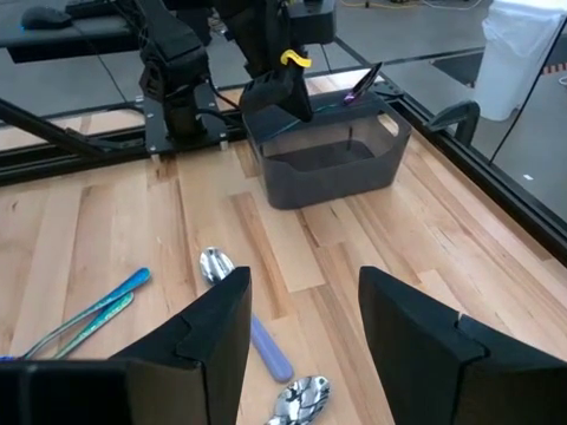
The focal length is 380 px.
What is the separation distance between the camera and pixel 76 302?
39.9 centimetres

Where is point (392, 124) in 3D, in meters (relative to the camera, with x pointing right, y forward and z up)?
(0.149, 0.527, 0.120)

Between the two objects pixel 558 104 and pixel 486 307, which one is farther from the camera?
pixel 558 104

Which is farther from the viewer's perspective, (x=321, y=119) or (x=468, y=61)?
(x=468, y=61)

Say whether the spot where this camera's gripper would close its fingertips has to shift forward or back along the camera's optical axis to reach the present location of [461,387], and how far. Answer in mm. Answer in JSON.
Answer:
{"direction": "back", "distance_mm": 47}

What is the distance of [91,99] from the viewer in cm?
248.0

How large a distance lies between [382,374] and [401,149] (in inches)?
17.18

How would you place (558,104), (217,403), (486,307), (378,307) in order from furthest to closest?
(558,104), (486,307), (378,307), (217,403)

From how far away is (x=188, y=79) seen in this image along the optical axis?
532 mm

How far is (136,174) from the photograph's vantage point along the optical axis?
22.14 inches

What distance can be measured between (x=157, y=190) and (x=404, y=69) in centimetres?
263.3

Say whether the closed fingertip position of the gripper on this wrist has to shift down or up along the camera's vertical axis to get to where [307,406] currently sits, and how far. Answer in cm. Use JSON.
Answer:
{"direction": "down", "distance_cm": 13.4}

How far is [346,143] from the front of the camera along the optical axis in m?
0.603

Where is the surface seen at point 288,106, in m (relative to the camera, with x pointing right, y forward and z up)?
(0.006, 0.463, 0.127)

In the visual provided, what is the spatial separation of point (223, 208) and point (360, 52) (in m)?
2.862

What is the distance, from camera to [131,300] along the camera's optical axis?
1.307ft

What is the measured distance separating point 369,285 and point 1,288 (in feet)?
1.520

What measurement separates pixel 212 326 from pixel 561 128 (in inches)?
103.81

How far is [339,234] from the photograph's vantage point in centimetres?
46.1

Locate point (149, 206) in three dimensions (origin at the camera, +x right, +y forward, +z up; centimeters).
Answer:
(-17.9, 51.0, 0.9)

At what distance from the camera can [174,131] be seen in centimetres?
58.3

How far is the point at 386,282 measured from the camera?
0.309 ft

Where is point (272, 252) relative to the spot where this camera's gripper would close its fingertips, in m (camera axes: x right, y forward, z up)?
(-0.021, 0.334, -0.026)

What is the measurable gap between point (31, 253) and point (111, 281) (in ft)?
0.400

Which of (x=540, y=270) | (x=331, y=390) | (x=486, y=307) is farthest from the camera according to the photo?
(x=540, y=270)

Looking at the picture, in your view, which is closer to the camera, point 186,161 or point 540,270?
point 540,270

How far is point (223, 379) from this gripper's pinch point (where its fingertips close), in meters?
0.045
